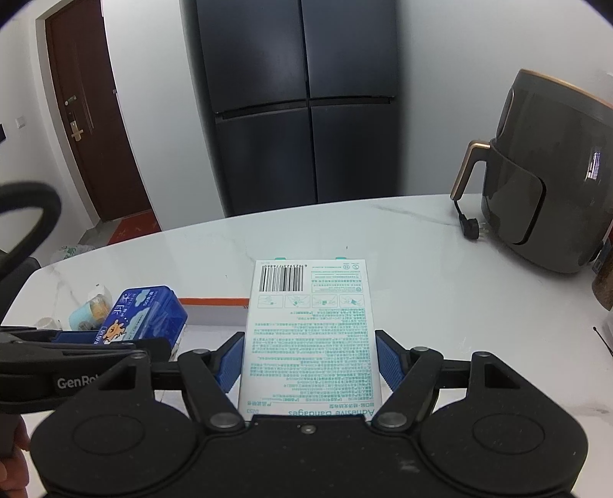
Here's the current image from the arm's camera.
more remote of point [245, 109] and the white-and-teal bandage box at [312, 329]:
Point [245, 109]
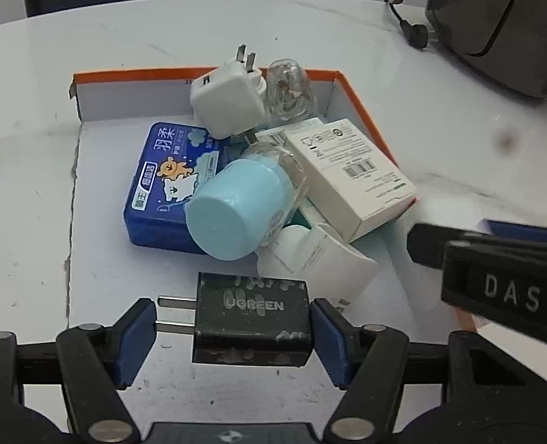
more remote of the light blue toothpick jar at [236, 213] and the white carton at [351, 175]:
The white carton
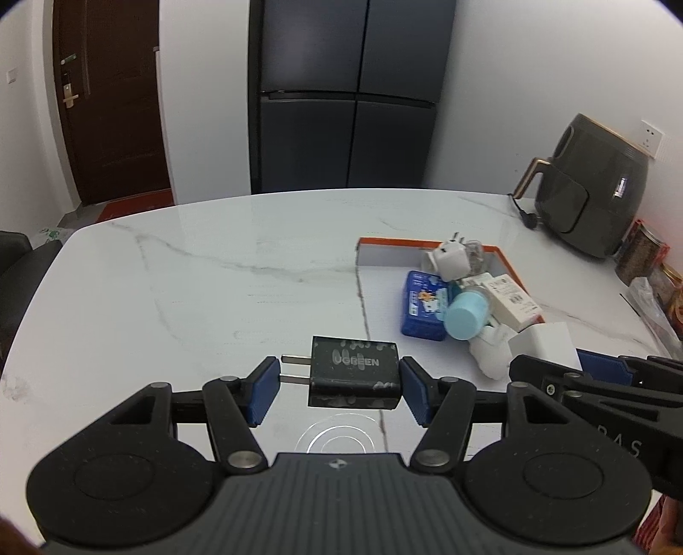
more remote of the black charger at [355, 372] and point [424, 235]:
Point [424, 235]
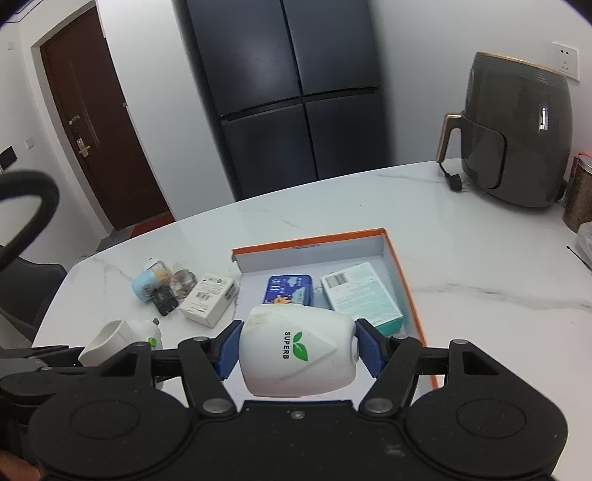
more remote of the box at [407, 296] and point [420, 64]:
Point [420, 64]
